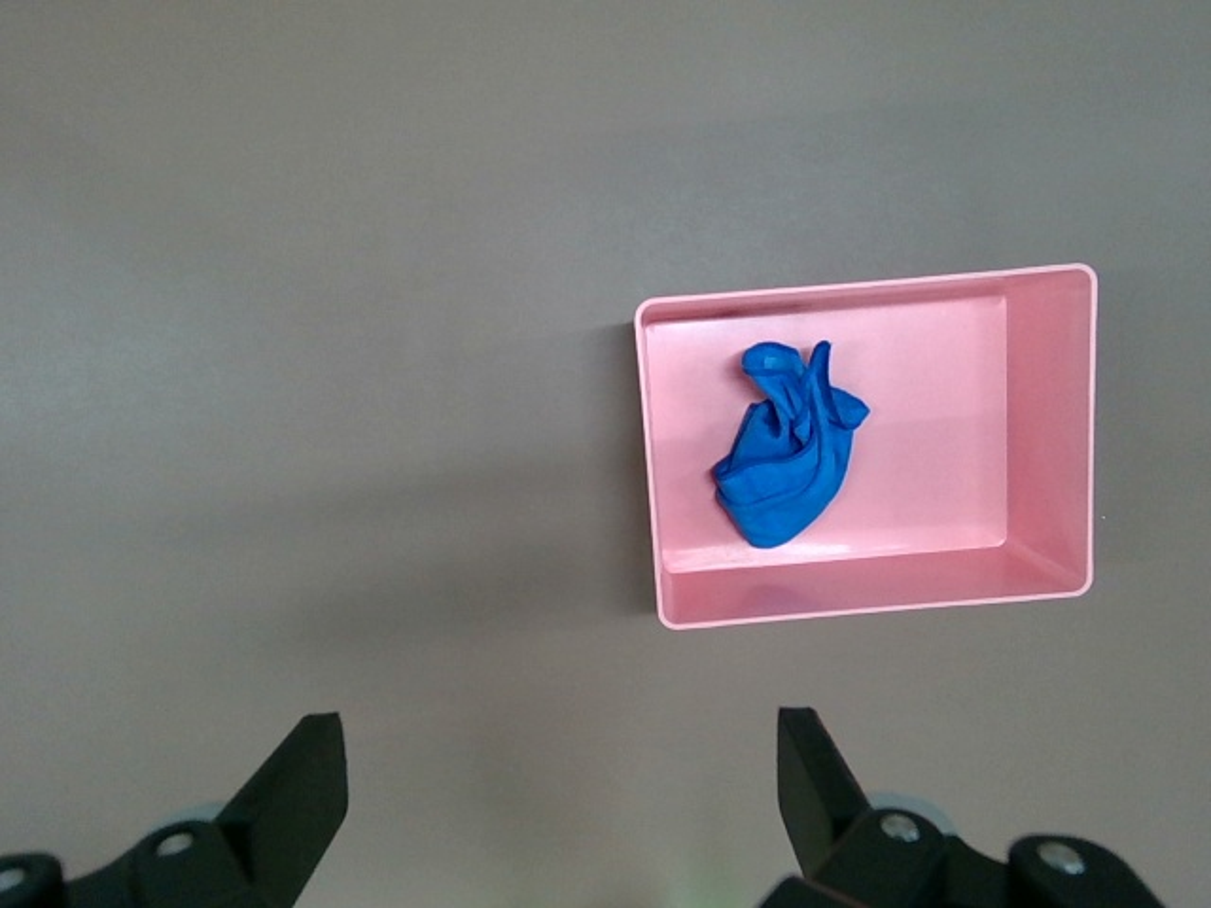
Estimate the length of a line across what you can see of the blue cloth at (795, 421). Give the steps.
Actual size ≈ 17.0 cm
Edge pixels: (763, 548), (814, 348)
Apparent size = √((814 - 763)² + (548 - 348)²) = 206 px
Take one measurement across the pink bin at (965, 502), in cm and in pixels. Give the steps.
Actual size ≈ 33.1 cm
Edge pixels: (648, 465), (1093, 429)
Apparent size = √((1093 - 648)² + (465 - 429)²) = 446 px
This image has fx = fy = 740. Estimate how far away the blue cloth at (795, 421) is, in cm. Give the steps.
Depth = focal length × actual size / apparent size = 740 × 17.0 / 206 = 61.1 cm
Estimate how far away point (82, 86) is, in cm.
58.0
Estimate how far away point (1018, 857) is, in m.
0.098
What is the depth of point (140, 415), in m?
0.621
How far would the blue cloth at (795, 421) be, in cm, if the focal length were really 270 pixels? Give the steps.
Depth = focal length × actual size / apparent size = 270 × 17.0 / 206 = 22.3 cm
